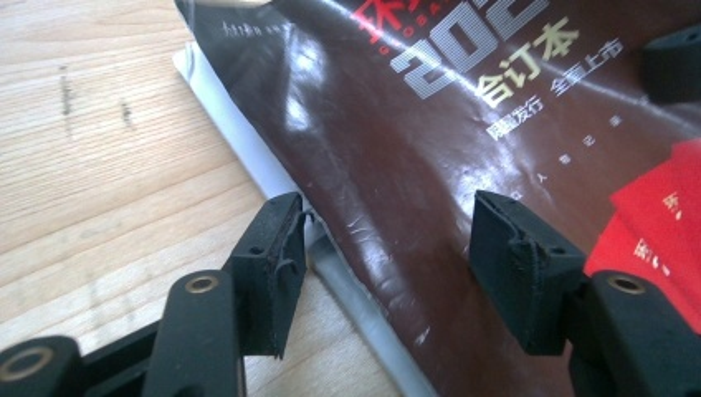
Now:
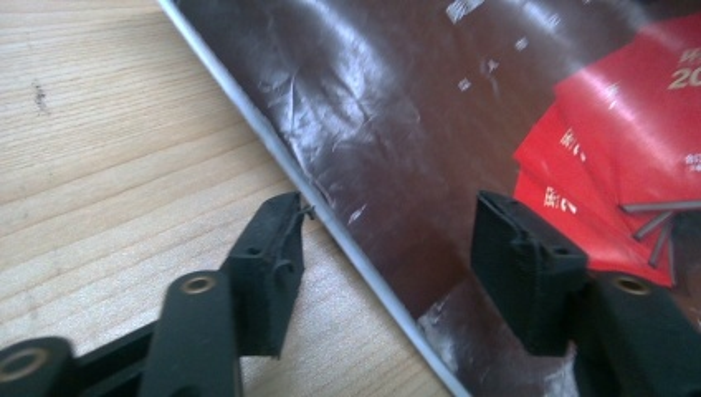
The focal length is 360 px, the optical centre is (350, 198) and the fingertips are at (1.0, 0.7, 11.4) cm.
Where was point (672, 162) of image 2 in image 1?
out of view
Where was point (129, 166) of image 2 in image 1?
[206, 177]
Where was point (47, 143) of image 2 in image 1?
[134, 156]
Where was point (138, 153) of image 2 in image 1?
[212, 164]
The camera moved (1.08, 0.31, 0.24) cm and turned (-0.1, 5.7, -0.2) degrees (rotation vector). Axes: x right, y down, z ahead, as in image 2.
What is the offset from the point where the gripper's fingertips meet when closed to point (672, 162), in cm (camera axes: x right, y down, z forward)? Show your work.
In image 1: out of view, so can't triangulate
Depth by eye: about 12.7 cm
Right of the camera = (x - centre x) * depth / focal length = (672 - 350) * 12.7 / 360 = 11.4 cm
Down from the camera = (y - centre y) * depth / focal length = (162 - 198) * 12.7 / 360 = -1.3 cm
Offset = (right, down, depth) - fingertips = (11.4, -1.3, 12.7) - (1.0, 0.7, 11.4) = (10.4, -2.0, 1.3) cm
Between the fingers? no
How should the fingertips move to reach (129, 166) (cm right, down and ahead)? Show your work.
In image 1: (206, 177)
Lens distortion: small
Without the rotation = (206, 177) rotated by (0.1, -5.7, 0.2) degrees = (163, 175)
Disparity in x = 163 - 129 = 34 px
Pixels from centre = 163 - 350 = -187 px
Depth = (focal length * move right - pixels from centre * move ahead) / disparity = (360 * 1.08 - (-187) * 0.24) / 34 = (388.8 - (-44.88)) / 34 = 433.68 / 34 = 12.8 cm
Right of the camera = (x - centre x) * depth / focal length = (129 - 350) * 12.8 / 360 = -7.9 cm
Down from the camera = (y - centre y) * depth / focal length = (166 - 198) * 12.8 / 360 = -1.1 cm
Offset = (right, down, depth) - fingertips = (-7.9, -1.1, 12.8) - (1.0, 0.7, 11.4) = (-8.9, -1.8, 1.4) cm
Between the fingers? no
